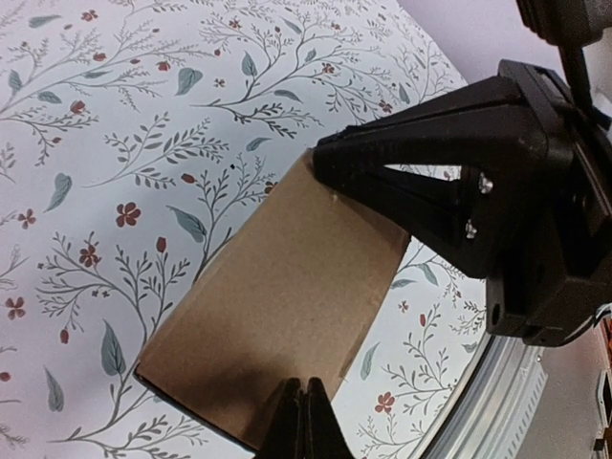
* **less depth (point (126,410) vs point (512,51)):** point (126,410)
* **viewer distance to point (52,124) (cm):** 17.4
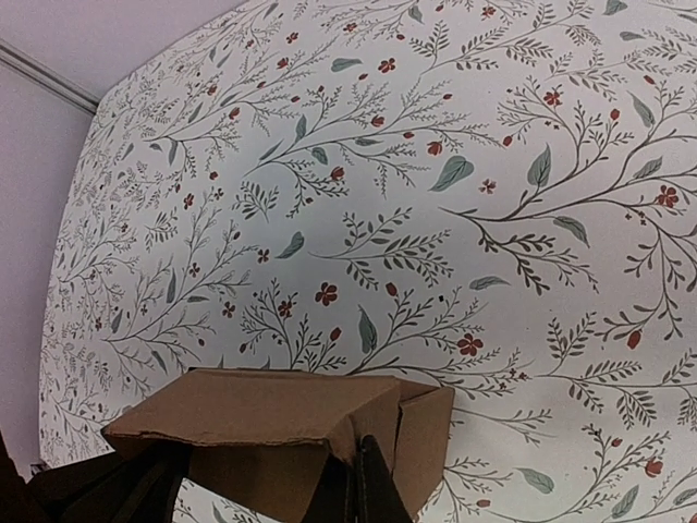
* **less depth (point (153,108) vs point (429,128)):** point (429,128)
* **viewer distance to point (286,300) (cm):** 27.5
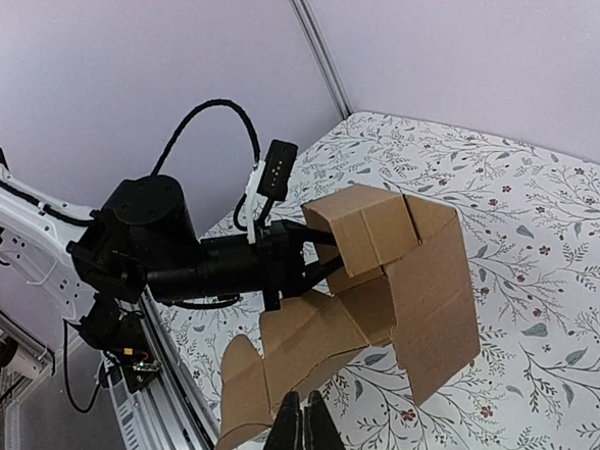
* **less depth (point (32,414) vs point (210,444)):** point (210,444)
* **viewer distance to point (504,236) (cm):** 44.8
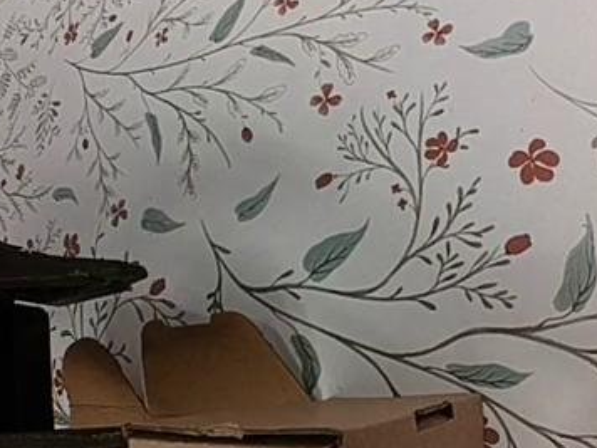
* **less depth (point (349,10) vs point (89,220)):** point (349,10)
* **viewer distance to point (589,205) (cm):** 17.2
